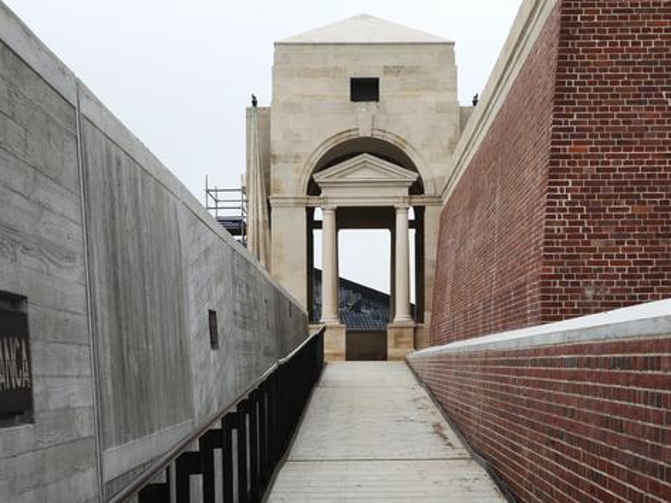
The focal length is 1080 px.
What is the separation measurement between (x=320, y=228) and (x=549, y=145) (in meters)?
24.3

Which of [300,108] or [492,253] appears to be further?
[300,108]

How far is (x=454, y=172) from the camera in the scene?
2372cm

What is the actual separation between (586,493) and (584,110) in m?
5.14

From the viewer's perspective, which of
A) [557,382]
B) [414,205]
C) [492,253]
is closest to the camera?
[557,382]

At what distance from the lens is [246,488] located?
7.58 metres

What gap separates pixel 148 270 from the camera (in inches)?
307

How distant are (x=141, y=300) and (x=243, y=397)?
3.33ft

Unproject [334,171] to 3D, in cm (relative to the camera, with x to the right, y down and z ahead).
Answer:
(-2, -214, 2889)

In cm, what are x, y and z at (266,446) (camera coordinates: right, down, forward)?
(-59, 166, 921)

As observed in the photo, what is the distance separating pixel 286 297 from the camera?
21.8 meters

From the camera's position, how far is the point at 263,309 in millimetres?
16490

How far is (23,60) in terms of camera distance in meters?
5.01

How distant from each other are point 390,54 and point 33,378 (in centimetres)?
2650

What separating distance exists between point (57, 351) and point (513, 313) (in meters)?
7.80

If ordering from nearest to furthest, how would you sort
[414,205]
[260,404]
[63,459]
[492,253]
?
[63,459] → [260,404] → [492,253] → [414,205]

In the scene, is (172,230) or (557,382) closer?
(557,382)

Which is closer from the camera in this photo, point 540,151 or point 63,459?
point 63,459

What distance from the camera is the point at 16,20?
4.93m

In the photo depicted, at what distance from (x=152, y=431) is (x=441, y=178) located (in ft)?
75.2

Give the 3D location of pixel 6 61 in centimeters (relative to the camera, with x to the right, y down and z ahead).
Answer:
(-144, -83, 477)

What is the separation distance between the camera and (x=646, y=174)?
10170 mm

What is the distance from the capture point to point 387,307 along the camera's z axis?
4995 centimetres
